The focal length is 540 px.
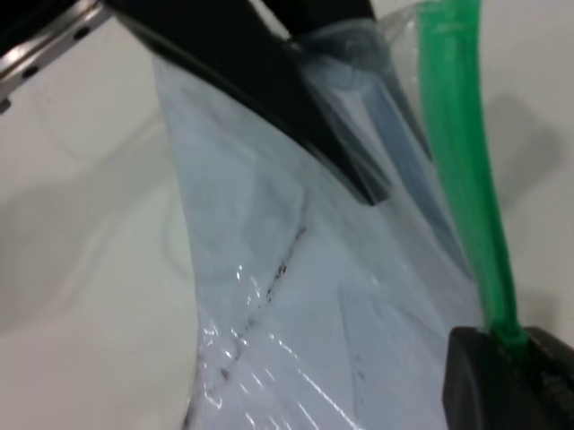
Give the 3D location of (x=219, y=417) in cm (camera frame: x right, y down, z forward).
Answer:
(-3.5, 11.0, 30.6)

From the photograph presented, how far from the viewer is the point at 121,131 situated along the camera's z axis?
43.3 cm

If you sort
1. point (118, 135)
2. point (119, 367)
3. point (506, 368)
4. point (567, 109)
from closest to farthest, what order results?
point (506, 368), point (567, 109), point (119, 367), point (118, 135)

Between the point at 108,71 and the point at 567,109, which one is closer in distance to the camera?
the point at 567,109

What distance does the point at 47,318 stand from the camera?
39.1 cm

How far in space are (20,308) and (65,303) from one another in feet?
0.14

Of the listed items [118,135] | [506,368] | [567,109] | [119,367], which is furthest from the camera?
[118,135]

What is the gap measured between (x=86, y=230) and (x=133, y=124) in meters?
0.09

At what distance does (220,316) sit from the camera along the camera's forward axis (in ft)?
1.06

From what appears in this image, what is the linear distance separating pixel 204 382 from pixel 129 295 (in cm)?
8.9

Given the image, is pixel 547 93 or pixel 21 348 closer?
pixel 547 93

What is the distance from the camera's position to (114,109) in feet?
1.46

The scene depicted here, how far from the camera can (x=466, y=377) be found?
0.11m

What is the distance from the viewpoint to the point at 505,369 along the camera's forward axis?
105mm

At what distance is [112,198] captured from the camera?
409 mm

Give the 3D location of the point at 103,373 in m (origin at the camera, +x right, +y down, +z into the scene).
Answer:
(-0.115, 0.099, 0.354)

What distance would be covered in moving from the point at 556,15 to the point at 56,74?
402 millimetres

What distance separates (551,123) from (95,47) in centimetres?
37.6

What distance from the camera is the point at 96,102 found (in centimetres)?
45.8

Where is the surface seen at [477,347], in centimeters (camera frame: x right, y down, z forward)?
(4.0, 2.6, 11.3)

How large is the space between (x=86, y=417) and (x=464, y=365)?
0.30 metres

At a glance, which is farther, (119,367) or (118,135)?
(118,135)

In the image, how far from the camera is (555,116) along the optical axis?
29.6 cm
